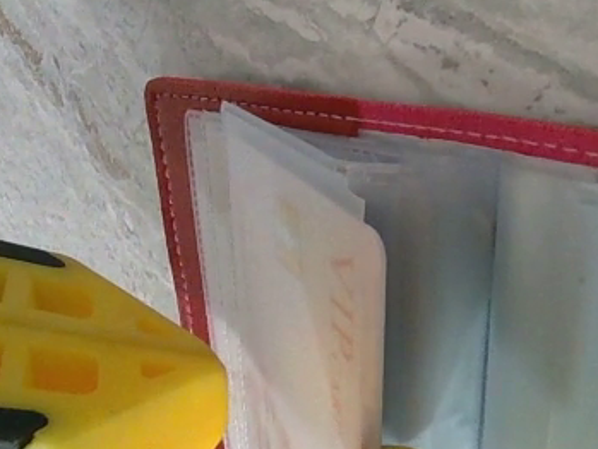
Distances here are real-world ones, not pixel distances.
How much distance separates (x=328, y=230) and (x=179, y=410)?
0.04m

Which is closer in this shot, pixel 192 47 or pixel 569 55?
pixel 569 55

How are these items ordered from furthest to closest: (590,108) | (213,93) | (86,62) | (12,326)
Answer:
(86,62), (213,93), (12,326), (590,108)

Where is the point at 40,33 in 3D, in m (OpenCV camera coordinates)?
(-0.075, -0.056, 0.203)

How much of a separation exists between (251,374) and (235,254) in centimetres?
2.4

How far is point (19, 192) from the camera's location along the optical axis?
253 mm

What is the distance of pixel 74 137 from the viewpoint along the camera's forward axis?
0.666ft

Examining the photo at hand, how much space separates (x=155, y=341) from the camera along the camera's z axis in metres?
0.11

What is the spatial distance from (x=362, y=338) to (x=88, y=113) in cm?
13.2

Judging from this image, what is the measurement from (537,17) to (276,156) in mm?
43

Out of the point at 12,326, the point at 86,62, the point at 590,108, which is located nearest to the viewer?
the point at 590,108

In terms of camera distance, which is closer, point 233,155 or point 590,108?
point 590,108

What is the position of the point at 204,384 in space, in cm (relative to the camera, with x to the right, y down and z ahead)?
(-1.5, 2.6, 11.0)

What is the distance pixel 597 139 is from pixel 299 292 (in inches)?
1.93

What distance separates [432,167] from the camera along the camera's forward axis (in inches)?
3.34

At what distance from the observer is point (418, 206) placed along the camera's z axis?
8.4 cm

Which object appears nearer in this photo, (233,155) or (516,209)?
(516,209)

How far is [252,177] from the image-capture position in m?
0.11

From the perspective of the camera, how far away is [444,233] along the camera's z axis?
0.09 metres

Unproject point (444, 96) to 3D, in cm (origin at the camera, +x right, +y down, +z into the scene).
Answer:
(2.1, -1.9, 9.6)

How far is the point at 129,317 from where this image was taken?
0.12m

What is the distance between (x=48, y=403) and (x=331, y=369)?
0.125ft

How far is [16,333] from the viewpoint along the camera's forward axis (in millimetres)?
103
